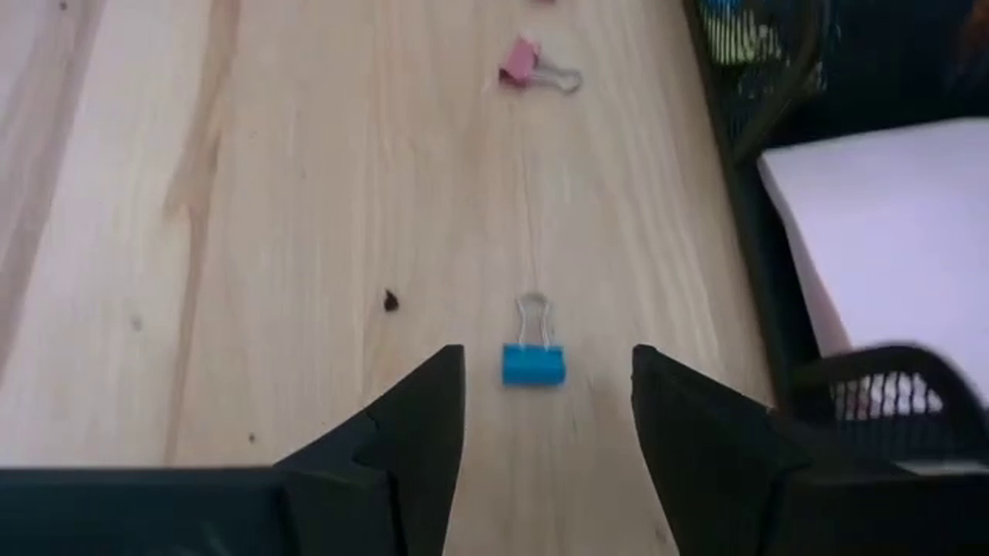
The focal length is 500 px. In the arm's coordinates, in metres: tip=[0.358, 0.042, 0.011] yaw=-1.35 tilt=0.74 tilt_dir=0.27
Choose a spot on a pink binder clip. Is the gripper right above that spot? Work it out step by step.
Pink binder clip: at (524, 67)
Where the gripper would land: (541, 381)
Error right in the image ~ -0.002 m
Error up in the image ~ 0.100 m
Image right, in the arm's axes = (cos(yaw), sin(yaw)) = (cos(-1.35), sin(-1.35)) = (0.219, -0.976)
Image up, in the arm's axes = (-sin(yaw), cos(yaw)) = (0.976, 0.219)
Move = error right * image right + error up * image up = -0.002 * (0.219, -0.976) + 0.100 * (0.976, 0.219) = (0.097, 0.024) m
Target = tip + move = (0.358, 0.042) + (0.097, 0.024) = (0.455, 0.066) m
Length of the move = sqrt(0.097**2 + 0.024**2) = 0.100 m
Lined up (within 0.02 m)? 0.100 >= 0.02, so no
